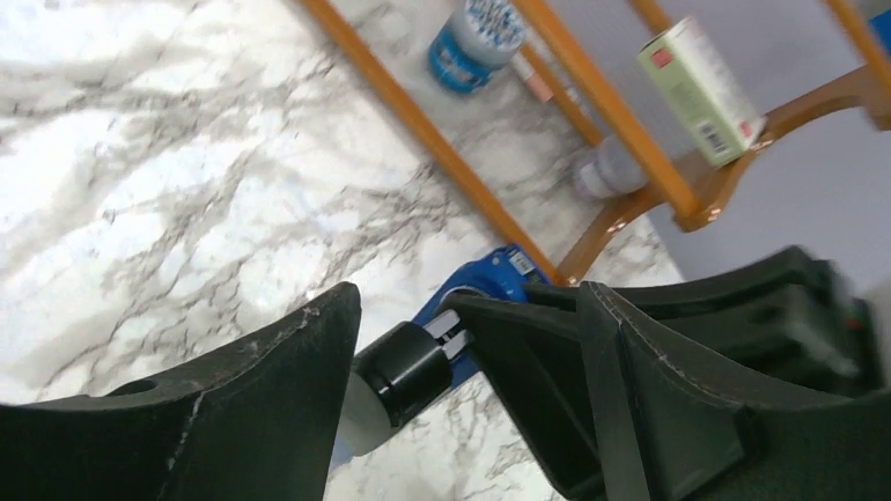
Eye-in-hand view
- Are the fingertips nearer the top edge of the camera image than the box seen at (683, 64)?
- no
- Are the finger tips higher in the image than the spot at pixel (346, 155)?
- no
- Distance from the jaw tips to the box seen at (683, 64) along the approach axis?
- 0.253 m
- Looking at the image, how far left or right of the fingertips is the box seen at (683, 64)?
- right 0.150 m
